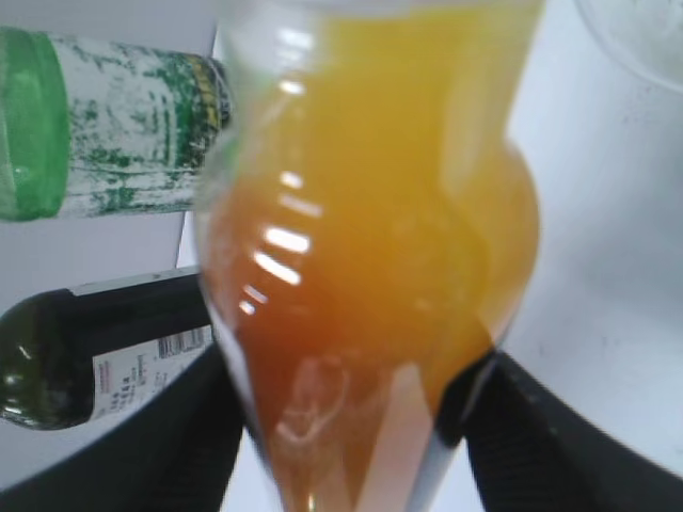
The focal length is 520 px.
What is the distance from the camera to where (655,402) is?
0.184 metres

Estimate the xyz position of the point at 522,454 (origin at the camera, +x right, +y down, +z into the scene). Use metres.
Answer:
(0.029, 0.035, 0.085)

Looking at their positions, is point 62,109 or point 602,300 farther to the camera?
point 602,300

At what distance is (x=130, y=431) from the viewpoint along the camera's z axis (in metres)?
0.081

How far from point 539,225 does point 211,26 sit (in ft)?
0.892

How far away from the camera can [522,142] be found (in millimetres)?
211

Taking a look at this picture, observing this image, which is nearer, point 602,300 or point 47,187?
point 47,187

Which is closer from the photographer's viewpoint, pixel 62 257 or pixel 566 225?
pixel 566 225

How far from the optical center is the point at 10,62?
147 millimetres

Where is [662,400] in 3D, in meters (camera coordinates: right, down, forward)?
(0.110, 0.056, 0.183)

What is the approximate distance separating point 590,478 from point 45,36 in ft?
0.567

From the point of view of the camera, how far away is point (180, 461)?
0.264ft

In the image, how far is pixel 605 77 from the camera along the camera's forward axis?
18.6 cm

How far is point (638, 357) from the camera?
0.187 m

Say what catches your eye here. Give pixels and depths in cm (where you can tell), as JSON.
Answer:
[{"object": "green bottle", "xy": [108, 122], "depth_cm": 15.8}, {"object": "juice bottle", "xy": [374, 245]}]

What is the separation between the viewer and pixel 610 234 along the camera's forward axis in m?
0.190

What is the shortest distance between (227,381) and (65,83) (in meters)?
0.103

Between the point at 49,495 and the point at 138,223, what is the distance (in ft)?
1.217
